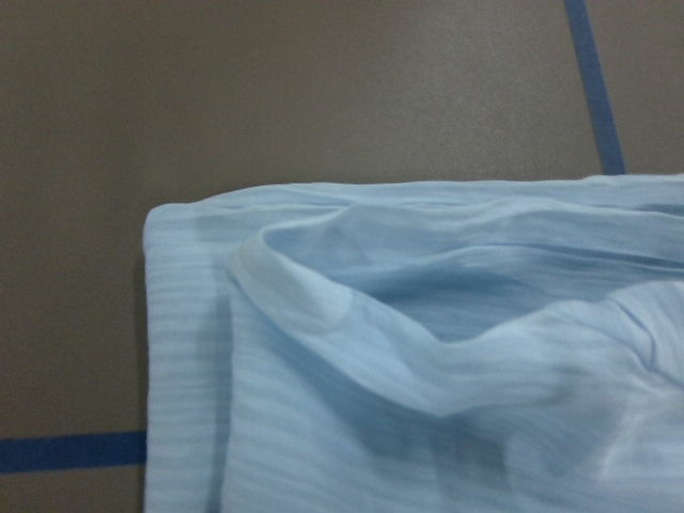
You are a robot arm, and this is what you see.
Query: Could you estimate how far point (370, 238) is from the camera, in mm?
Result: about 168mm
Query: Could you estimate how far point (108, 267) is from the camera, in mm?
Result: about 169mm
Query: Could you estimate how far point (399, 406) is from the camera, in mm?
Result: about 148mm
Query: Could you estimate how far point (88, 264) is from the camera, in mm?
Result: about 169mm
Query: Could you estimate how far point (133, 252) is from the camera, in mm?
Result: about 171mm
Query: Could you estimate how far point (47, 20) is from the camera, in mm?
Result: about 191mm
